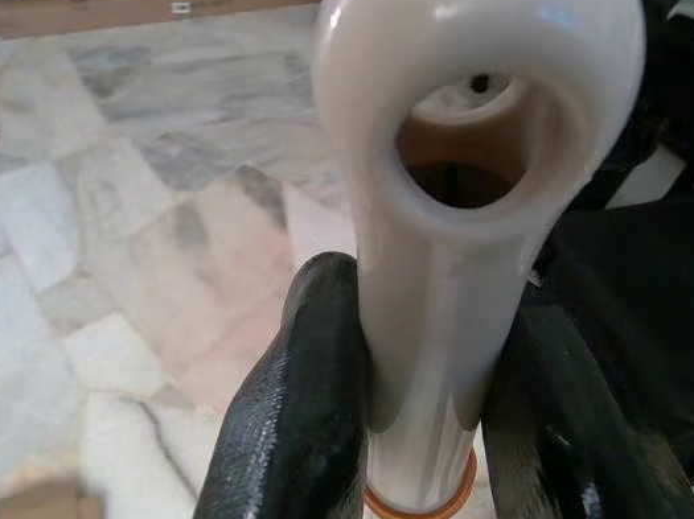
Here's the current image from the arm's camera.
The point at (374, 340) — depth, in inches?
2.9 inches
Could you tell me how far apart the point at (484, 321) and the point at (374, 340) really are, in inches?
0.6 inches
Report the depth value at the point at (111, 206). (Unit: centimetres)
111.7 centimetres
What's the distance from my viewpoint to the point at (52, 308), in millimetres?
963 millimetres
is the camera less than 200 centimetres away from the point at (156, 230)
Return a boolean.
True
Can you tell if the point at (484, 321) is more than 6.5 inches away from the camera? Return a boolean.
False
